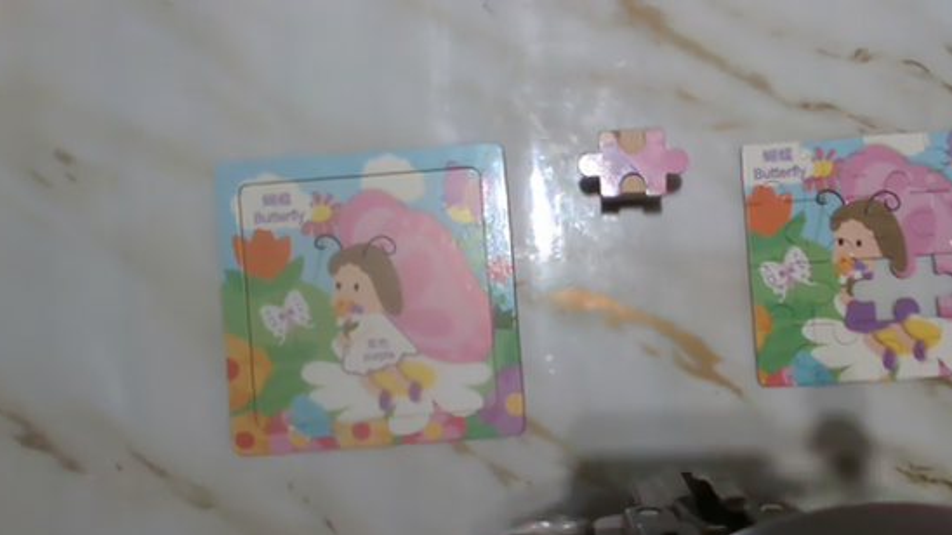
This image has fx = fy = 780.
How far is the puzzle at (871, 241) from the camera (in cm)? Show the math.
Actual size ≈ 12.1 cm
Opposite edges: (864, 138), (882, 379)
Apparent size = √((882 − 864)² + (379 − 138)²) = 242 px
Depth = focal length × actual size ÷ apparent size = 780 × 12.1 ÷ 242 = 39.0 cm
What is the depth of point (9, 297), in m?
0.402
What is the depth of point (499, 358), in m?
0.397
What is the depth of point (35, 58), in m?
0.405
